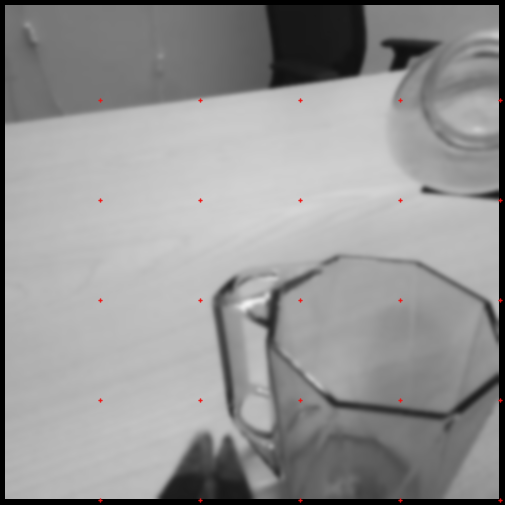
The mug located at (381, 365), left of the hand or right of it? From what I can see, right.
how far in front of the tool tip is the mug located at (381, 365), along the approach Around 105 mm to go.
